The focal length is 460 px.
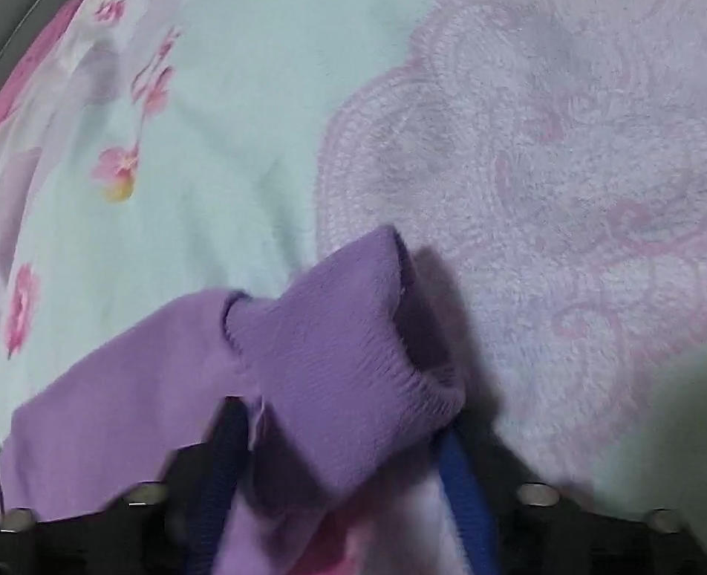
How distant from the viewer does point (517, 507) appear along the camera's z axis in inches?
2.85

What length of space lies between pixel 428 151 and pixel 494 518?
0.097 meters

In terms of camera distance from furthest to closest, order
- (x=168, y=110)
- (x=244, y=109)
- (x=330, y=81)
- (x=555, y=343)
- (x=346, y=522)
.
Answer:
1. (x=168, y=110)
2. (x=244, y=109)
3. (x=330, y=81)
4. (x=346, y=522)
5. (x=555, y=343)

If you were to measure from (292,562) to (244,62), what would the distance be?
7.59 inches

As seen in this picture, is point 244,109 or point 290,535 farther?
point 244,109

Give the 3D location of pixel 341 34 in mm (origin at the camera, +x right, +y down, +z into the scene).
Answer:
(-4, -94, 152)

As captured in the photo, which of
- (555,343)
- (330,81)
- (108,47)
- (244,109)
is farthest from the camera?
(108,47)

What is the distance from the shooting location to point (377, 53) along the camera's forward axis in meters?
0.142

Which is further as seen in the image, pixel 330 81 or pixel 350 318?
pixel 330 81

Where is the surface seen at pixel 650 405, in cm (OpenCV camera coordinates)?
(6.4, 2.5, 8.2)

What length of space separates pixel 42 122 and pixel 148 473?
1.352 feet

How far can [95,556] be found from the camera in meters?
0.056

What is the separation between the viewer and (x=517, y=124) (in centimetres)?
11.3

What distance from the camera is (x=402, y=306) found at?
0.342 ft

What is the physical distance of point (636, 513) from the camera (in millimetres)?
75

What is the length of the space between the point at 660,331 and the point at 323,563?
11.4 centimetres

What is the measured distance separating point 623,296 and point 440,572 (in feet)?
0.272

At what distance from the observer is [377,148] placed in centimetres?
13.7

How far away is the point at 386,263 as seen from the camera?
0.340 ft

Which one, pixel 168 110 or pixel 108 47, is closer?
pixel 168 110

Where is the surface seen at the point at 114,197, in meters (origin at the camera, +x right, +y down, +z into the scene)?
(-0.130, -0.049, 0.223)

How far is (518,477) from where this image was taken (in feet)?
0.266

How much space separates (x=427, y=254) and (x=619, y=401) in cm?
6.3
